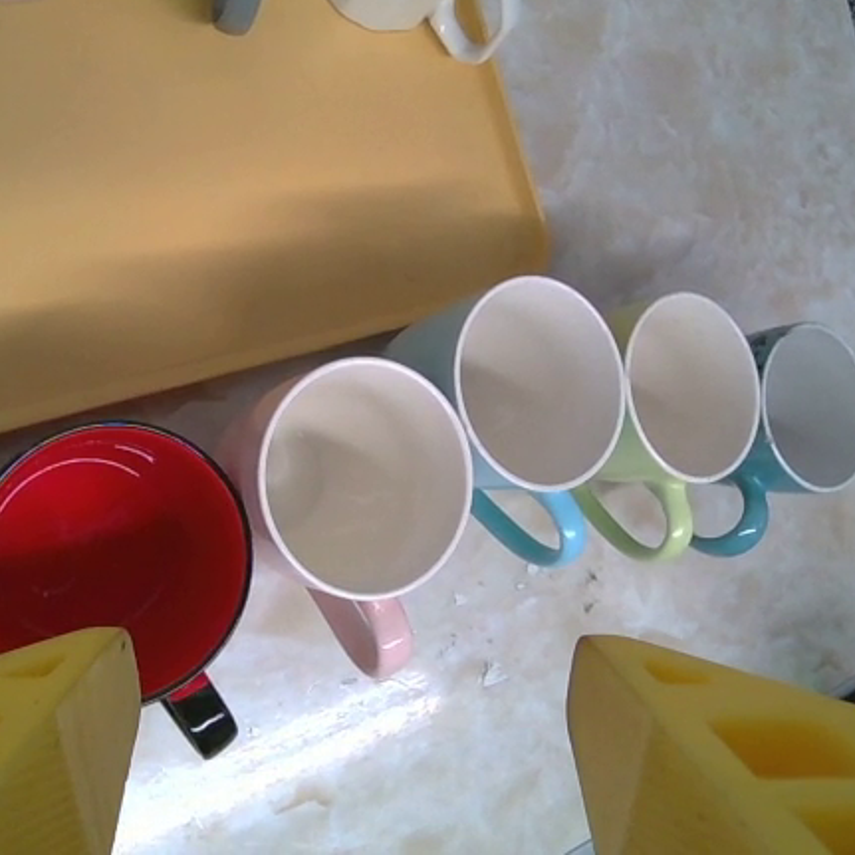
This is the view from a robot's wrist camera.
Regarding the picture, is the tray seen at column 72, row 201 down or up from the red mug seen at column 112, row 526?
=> Up
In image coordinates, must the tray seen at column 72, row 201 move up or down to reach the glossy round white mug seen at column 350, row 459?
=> Down
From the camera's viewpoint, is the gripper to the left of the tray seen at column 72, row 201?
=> No
